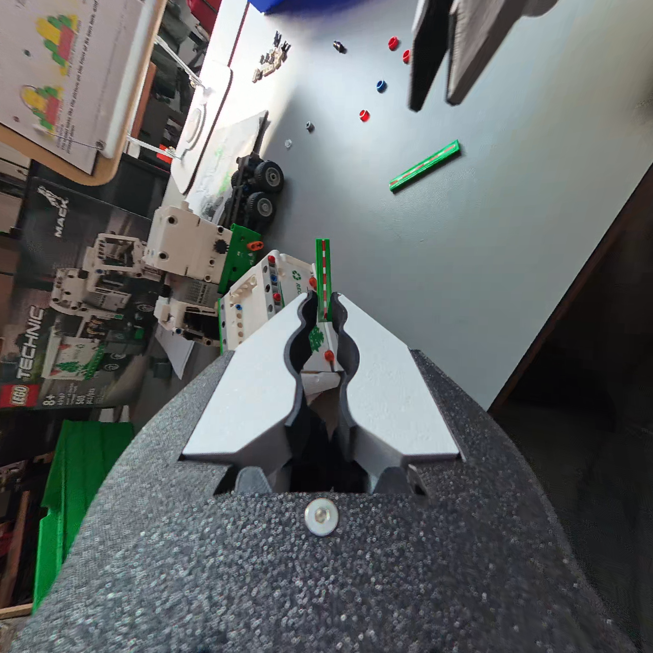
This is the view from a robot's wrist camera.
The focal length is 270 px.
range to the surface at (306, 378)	180 mm
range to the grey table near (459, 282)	159 mm
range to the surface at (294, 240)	273 mm
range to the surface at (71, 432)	469 mm
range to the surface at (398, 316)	183 mm
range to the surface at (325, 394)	218 mm
